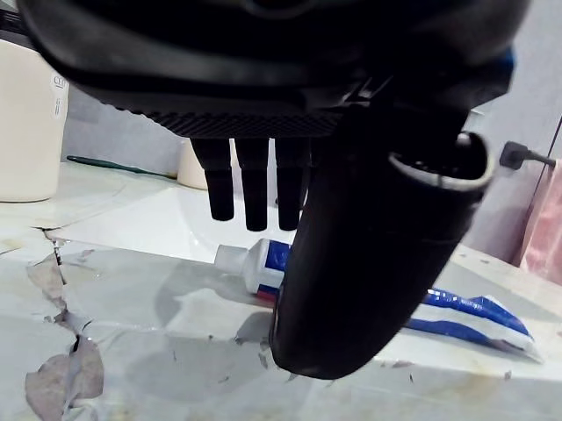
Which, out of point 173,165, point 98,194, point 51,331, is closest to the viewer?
point 51,331

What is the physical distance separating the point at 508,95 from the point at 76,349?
89.2 centimetres

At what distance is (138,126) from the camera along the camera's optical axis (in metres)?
0.55

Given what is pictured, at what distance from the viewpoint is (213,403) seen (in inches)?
5.05

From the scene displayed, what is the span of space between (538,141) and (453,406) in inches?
32.54

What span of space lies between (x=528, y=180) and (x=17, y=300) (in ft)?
3.12

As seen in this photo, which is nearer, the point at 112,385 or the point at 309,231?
the point at 309,231

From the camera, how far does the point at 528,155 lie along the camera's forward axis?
2.162 ft

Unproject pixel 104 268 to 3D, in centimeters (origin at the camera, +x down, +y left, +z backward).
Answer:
(2.8, 11.3, -16.2)

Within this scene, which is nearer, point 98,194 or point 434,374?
point 434,374

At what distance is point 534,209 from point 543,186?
58 millimetres

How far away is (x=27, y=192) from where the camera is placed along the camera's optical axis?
0.23 m

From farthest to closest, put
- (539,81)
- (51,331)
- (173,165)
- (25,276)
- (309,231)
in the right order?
(539,81)
(173,165)
(25,276)
(51,331)
(309,231)

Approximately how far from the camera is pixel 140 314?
12.9cm

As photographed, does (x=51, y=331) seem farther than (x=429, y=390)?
No

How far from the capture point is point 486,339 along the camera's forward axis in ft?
0.54

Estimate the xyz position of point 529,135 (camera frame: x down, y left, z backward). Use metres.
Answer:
(-0.221, -0.597, -0.685)

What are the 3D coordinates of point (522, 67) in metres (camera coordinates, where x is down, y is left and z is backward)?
(-0.369, -0.542, -0.640)

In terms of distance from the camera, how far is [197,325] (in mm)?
129

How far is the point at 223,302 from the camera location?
15.1 centimetres

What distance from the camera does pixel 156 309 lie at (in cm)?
13.6

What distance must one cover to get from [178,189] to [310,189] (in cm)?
47.9

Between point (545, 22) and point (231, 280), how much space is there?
3.038 ft
